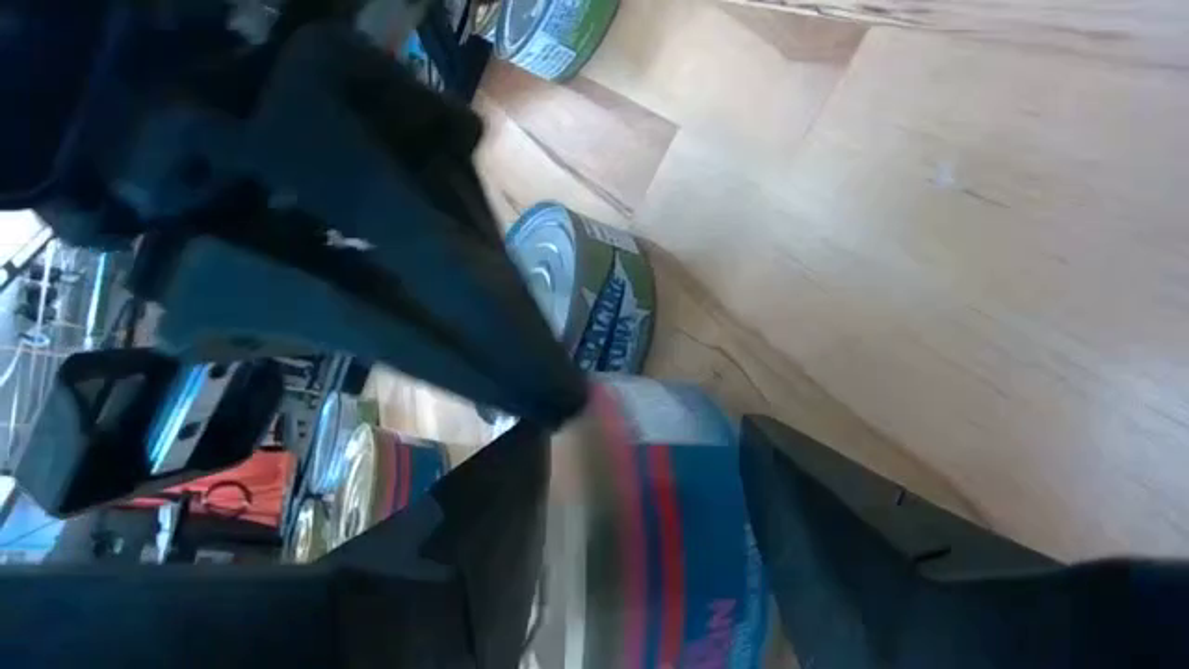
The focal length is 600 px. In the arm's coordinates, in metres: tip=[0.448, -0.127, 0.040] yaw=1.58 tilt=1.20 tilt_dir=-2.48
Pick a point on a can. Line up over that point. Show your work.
Can: at (550, 30)
Where the gripper would land: (844, 483)
Gap right in the picture ≈ -0.086 m
Gap up in the picture ≈ 0.235 m
Picture right, in the arm's axes = (cos(yaw), sin(yaw)) = (cos(1.58), sin(1.58)) = (-0.009, 1.000)
Picture up, in the arm's axes = (-sin(yaw), cos(yaw)) = (-1.000, -0.009)
Move = gap right × picture right + gap up × picture up = -0.086 × (-0.009, 1.000) + 0.235 × (-1.000, -0.009) = (-0.234, -0.088) m
New position = tip + move = (0.448, -0.127) + (-0.234, -0.088) = (0.214, -0.215) m
Length of the move = √((-0.234)² + (-0.088)²) = 0.250 m
Lined up before the move (within 0.02 m)? 0.250 ≥ 0.02, so no
